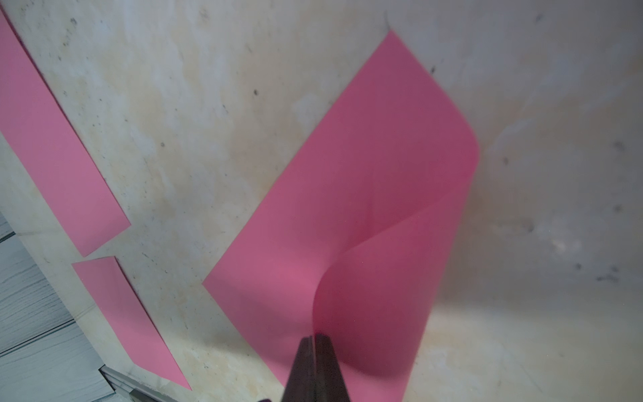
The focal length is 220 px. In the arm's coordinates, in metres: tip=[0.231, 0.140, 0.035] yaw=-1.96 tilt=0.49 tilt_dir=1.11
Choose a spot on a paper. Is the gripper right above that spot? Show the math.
Paper: at (99, 272)
Going straight down, the gripper lands at: (342, 297)
Offset right in the image ≈ -0.333 m
Offset up in the image ≈ -0.105 m, ignoring height (the point only appears above the landing spot because of the viewpoint)
Image right, in the arm's axes = (cos(yaw), sin(yaw)) = (cos(-1.96), sin(-1.96)) = (-0.379, -0.925)
Image up, in the arm's axes = (-sin(yaw), cos(yaw)) = (0.925, -0.379)
Move = offset right × image right + offset up × image up = -0.333 × (-0.379, -0.925) + (-0.105) × (0.925, -0.379) = (0.029, 0.348) m
Target = tip + move = (0.231, 0.140) + (0.029, 0.348) = (0.260, 0.488) m
Distance to move = √(0.029² + 0.348²) = 0.349 m
Lined up (within 0.02 m)? 0.349 ≥ 0.02, so no
